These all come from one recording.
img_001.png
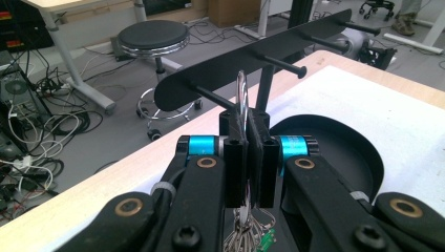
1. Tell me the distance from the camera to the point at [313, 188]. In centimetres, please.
~6.1 centimeters.
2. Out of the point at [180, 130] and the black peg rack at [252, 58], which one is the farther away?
The point at [180, 130].
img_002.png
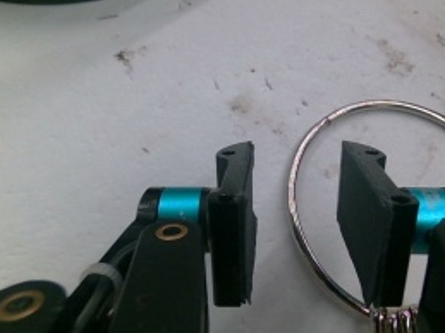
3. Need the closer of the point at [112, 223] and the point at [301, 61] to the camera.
The point at [112, 223].
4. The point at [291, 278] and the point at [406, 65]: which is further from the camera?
The point at [406, 65].
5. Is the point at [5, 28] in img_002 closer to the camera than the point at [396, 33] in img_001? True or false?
True.
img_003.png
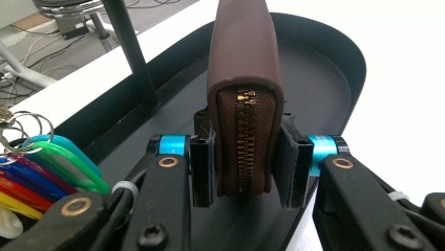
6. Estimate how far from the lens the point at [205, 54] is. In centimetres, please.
~23.5 centimeters.
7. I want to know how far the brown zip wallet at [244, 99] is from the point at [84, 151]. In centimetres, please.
~14.3 centimeters.
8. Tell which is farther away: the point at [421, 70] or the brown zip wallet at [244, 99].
The point at [421, 70].
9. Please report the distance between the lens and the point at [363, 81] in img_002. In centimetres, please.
~15.0 centimeters.
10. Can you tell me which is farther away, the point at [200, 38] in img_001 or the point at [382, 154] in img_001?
The point at [200, 38] in img_001.
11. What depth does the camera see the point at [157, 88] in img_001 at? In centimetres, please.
~13.3 centimeters.
